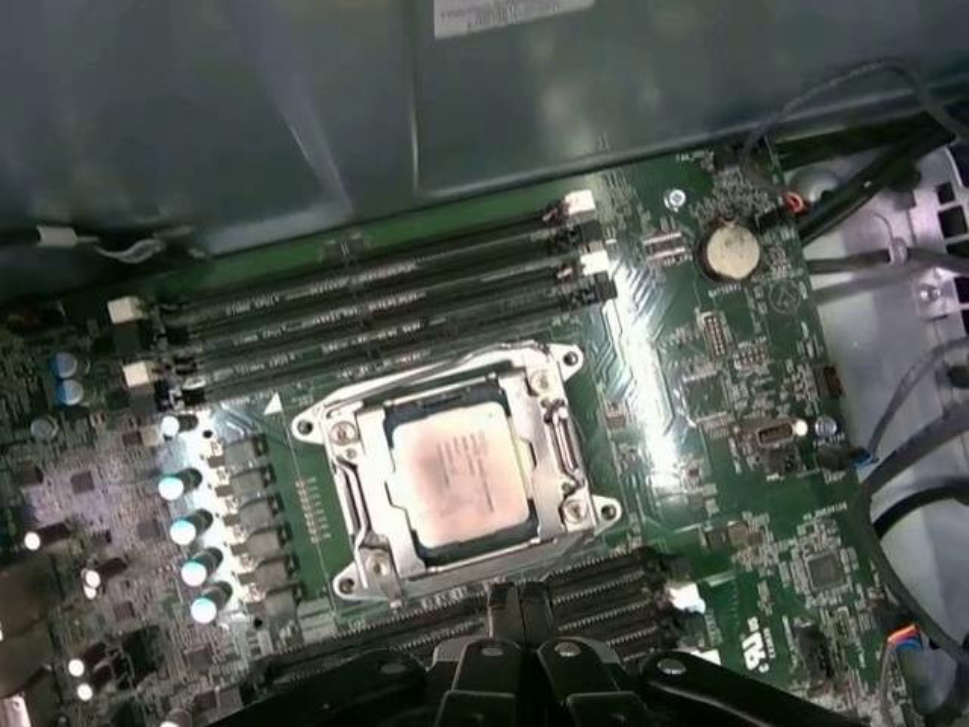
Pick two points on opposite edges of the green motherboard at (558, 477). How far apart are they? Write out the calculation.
Actual size ≈ 28.0 cm
Endpoints: (58, 575), (841, 422)
Size in pixels = √((841 − 58)² + (575 − 422)²) = 798 px
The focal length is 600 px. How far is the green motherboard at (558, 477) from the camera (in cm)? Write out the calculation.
Distance = focal length × actual size ÷ size in pixels = 600 × 28.0 ÷ 798 = 21.1 cm
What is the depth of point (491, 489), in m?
0.203
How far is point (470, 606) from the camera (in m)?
0.208
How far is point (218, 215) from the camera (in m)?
0.178
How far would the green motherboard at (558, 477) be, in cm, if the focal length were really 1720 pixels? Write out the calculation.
Distance = focal length × actual size ÷ size in pixels = 1720 × 28.0 ÷ 798 = 60.4 cm
